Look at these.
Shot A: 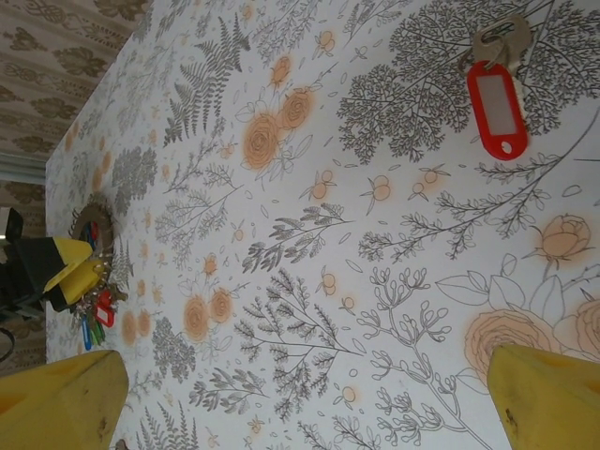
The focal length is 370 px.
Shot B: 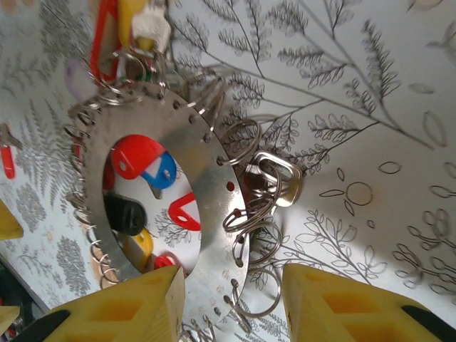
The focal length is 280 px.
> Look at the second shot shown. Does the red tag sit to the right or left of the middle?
Left
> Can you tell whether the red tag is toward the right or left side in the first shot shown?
Right
